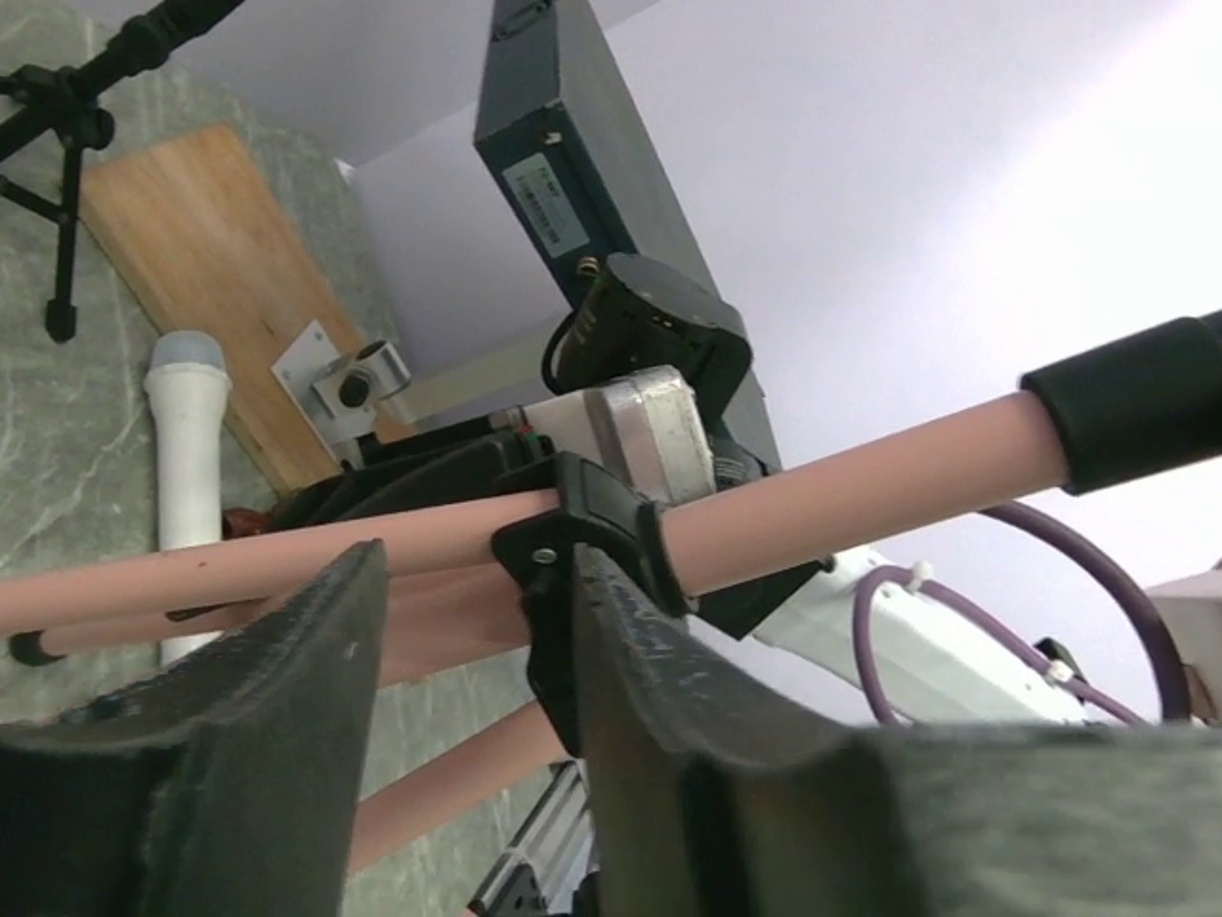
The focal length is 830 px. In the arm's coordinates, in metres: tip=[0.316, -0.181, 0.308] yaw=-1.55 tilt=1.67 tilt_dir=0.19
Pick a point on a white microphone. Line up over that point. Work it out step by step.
White microphone: at (188, 383)
Where the gripper would land: left of the picture
Gap right in the picture ≈ 0.049 m
Gap up in the picture ≈ 0.304 m
Picture right, in the arm's axes = (cos(yaw), sin(yaw)) = (cos(-1.55), sin(-1.55)) = (0.021, -1.000)
Picture up, in the arm's axes = (-sin(yaw), cos(yaw)) = (1.000, 0.021)
Move = gap right × picture right + gap up × picture up = 0.049 × (0.021, -1.000) + 0.304 × (1.000, 0.021) = (0.305, -0.043) m
New position = tip + move = (0.316, -0.181) + (0.305, -0.043) = (0.621, -0.224) m
Distance to move = √(0.305² + (-0.043)²) = 0.308 m
Lined up before moving (within 0.02 m)? 0.308 ≥ 0.02, so no
